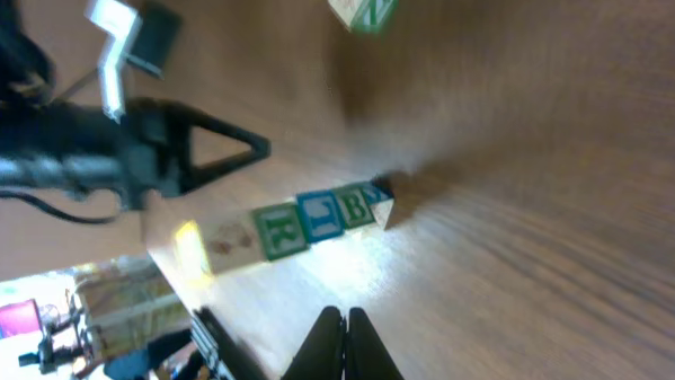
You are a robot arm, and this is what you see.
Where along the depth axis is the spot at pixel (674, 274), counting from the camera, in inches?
Close to 6.3 inches.

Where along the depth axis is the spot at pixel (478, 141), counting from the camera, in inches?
Close to 8.7 inches.

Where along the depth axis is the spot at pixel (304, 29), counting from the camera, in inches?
Close to 12.8 inches.

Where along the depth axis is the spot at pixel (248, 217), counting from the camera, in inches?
Close to 7.5 inches.

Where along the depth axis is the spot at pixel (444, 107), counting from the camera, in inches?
Close to 9.2 inches.

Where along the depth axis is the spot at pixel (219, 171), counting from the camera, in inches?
Close to 11.1 inches.

